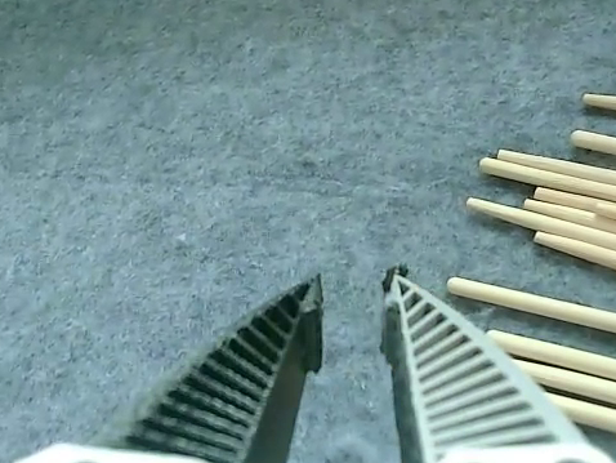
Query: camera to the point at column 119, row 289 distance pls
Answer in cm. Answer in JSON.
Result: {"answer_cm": 24}
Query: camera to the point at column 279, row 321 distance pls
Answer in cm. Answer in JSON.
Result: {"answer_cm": 12}
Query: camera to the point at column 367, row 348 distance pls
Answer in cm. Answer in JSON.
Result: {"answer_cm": 19}
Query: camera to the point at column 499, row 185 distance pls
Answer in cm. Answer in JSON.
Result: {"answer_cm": 20}
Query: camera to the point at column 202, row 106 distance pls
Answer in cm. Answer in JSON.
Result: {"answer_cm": 28}
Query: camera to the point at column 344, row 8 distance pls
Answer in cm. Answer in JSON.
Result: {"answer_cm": 28}
